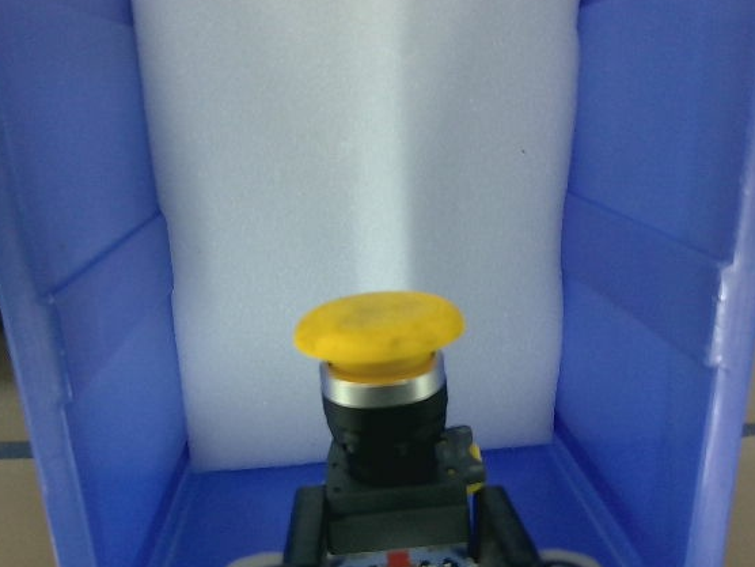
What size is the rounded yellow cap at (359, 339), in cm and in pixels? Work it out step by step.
Physical size: about 4.0 cm
Opposite edges: (298, 348), (463, 324)
Size in pixels = sqrt((463 - 298)^2 + (348 - 324)^2) = 167 px
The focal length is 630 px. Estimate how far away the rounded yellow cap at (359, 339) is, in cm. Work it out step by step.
Depth = focal length * physical size / size in pixels = 630 * 4.0 / 167 = 15.1 cm
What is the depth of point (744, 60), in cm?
16.5
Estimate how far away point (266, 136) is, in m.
0.266
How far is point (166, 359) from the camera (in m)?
0.276
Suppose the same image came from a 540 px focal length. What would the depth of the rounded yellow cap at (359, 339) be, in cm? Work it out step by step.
Depth = focal length * physical size / size in pixels = 540 * 4.0 / 167 = 12.9 cm
